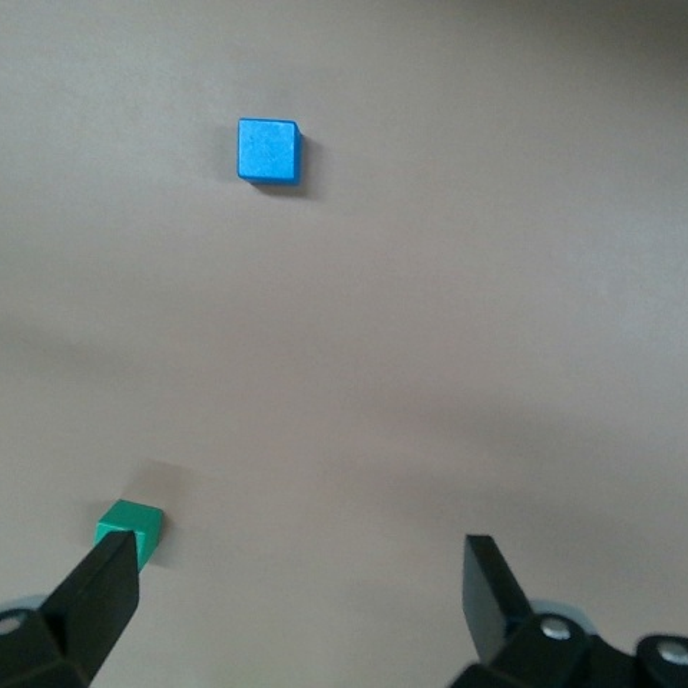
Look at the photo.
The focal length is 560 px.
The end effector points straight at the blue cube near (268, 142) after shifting 1.9in left and 7.7in up.
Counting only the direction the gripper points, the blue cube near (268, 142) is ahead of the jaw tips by 12.9in.
